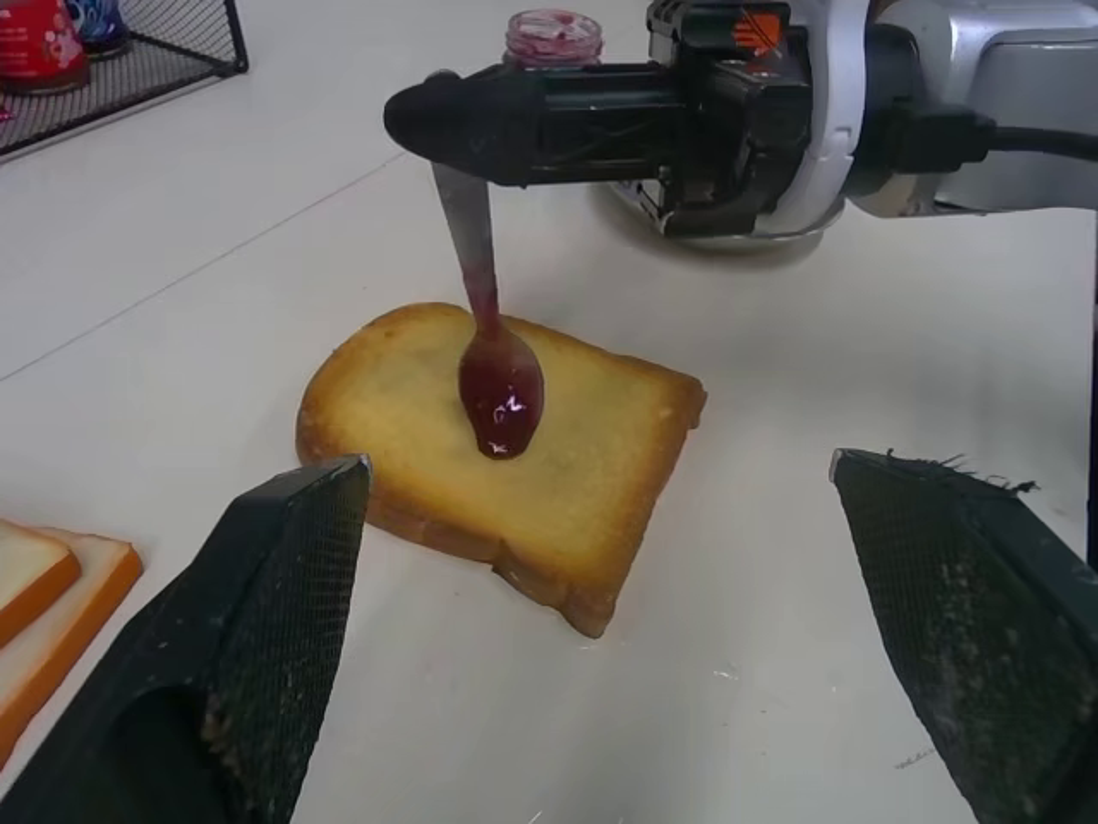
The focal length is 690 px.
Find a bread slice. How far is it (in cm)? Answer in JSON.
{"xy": [555, 515], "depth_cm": 21.4}
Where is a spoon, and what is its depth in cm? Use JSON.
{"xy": [501, 385], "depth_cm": 22.8}
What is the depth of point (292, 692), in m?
0.07
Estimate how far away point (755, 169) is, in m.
0.18
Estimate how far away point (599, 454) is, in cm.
23.4
